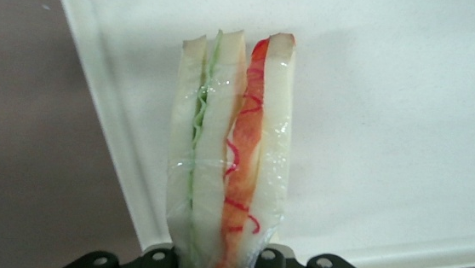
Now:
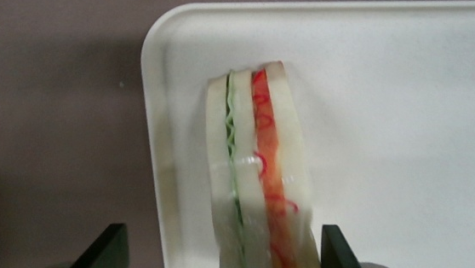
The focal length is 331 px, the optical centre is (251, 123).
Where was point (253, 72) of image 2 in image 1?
moved
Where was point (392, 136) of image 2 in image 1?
[348, 35]
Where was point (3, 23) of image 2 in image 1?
out of view
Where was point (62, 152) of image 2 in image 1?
[4, 94]
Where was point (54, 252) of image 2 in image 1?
[21, 201]
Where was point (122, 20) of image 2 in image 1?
out of view
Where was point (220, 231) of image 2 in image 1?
moved
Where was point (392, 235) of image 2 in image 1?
[366, 148]
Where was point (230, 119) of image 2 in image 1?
moved
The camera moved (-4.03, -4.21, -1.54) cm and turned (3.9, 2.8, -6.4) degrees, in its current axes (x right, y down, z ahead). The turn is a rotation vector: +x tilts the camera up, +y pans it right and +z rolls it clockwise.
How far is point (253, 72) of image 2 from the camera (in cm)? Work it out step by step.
In image 1: it moved, so can't triangulate
Estimated depth ≈ 19.2 cm
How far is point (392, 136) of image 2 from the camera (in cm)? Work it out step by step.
In image 1: (348, 35)
Lens distortion: small
Corrected for the turn = (348, 35) rotated by (-3.9, -2.8, 6.4) degrees = (337, 70)
Parallax in y = 70 − 136 = -66 px
Pixels from centre = 70 − 123 = -53 px
Depth = (focal length × move down − pixels from centre × move ahead) ÷ parallax = (331 × (-4.21) − (-53) × (-1.54)) ÷ (-66) = (-1393.51 − 81.62) ÷ (-66) = -1475.13 ÷ (-66) = 22.4 cm
